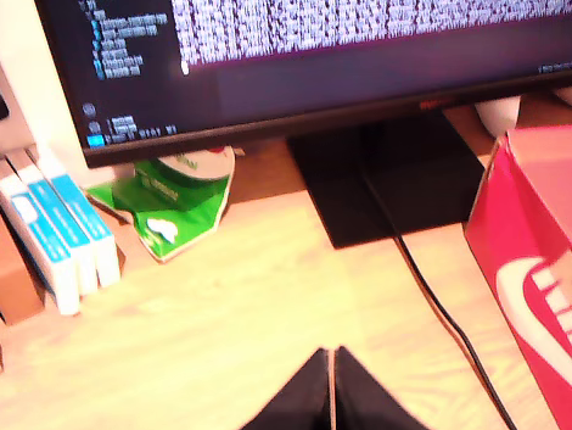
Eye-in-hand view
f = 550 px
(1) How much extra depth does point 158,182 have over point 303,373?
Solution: Depth-wise, point 158,182 exceeds point 303,373 by 17.1 in.
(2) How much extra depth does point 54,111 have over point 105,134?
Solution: Depth-wise, point 54,111 exceeds point 105,134 by 3.8 in.
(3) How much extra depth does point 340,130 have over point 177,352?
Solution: Depth-wise, point 340,130 exceeds point 177,352 by 7.3 in.
